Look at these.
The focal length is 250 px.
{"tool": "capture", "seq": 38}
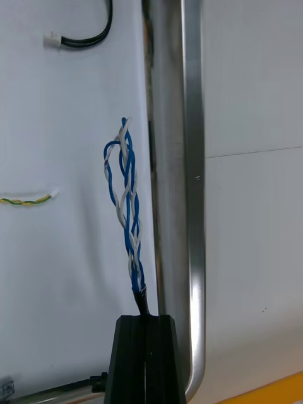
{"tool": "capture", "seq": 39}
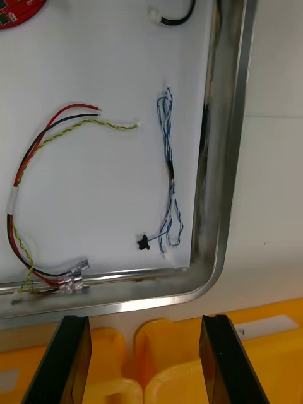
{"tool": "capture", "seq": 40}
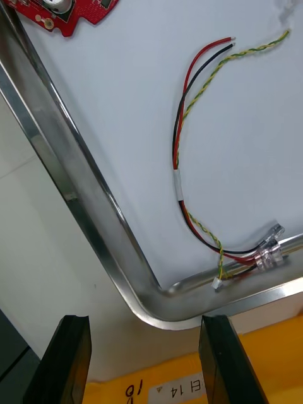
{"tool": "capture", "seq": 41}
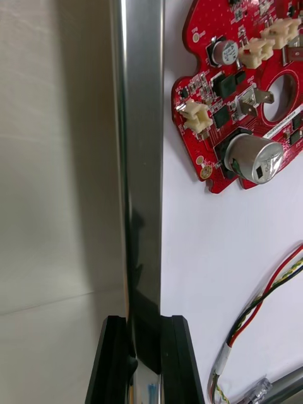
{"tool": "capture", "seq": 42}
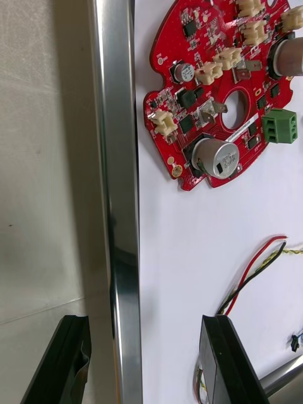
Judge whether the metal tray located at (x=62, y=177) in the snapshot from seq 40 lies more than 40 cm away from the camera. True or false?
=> false
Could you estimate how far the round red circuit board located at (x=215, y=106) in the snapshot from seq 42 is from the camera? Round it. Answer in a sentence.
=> The distance from the camera to the round red circuit board located at (x=215, y=106) in the snapshot from seq 42 is 11 cm.
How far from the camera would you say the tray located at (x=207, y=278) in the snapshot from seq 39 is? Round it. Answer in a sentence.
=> The distance between the camera and the tray located at (x=207, y=278) in the snapshot from seq 39 comes out to 24 cm.
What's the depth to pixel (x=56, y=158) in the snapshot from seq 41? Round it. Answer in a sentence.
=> Looking through the camera, pixel (x=56, y=158) in the snapshot from seq 41 is about 9 cm away.
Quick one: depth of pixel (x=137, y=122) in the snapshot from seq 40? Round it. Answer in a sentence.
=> Pixel (x=137, y=122) in the snapshot from seq 40 sits 18 cm from the camera.
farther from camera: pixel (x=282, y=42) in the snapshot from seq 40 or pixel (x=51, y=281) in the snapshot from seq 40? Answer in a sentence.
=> Out of pixel (x=282, y=42) in the snapshot from seq 40 and pixel (x=51, y=281) in the snapshot from seq 40, the one further from the camera is pixel (x=51, y=281) in the snapshot from seq 40.
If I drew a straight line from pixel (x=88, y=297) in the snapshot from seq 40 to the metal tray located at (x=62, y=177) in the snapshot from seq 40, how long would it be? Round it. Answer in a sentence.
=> The distance separating pixel (x=88, y=297) in the snapshot from seq 40 and the metal tray located at (x=62, y=177) in the snapshot from seq 40 is roughly 12 cm.
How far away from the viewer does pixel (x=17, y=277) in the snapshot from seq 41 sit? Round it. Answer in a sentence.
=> Relative to the camera, pixel (x=17, y=277) in the snapshot from seq 41 sits at a depth of 10 cm.
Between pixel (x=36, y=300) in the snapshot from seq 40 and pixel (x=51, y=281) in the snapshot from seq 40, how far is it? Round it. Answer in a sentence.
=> The distance of pixel (x=51, y=281) in the snapshot from seq 40 from pixel (x=36, y=300) in the snapshot from seq 40 is about 3 cm.
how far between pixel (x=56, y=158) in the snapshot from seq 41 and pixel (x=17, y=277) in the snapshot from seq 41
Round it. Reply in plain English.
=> Straight-line distance, pixel (x=56, y=158) in the snapshot from seq 41 to pixel (x=17, y=277) in the snapshot from seq 41: 5 cm.
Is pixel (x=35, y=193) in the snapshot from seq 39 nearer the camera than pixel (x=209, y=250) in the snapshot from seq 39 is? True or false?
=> true
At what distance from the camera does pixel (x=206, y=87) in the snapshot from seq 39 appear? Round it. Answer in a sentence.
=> Looking through the camera, pixel (x=206, y=87) in the snapshot from seq 39 is about 22 cm away.
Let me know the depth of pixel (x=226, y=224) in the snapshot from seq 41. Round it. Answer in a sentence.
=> By my estimate, pixel (x=226, y=224) in the snapshot from seq 41 is 14 cm from the camera.
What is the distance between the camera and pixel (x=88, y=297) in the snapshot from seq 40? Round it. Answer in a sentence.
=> From where the picture was taken, pixel (x=88, y=297) in the snapshot from seq 40 is about 23 cm away.
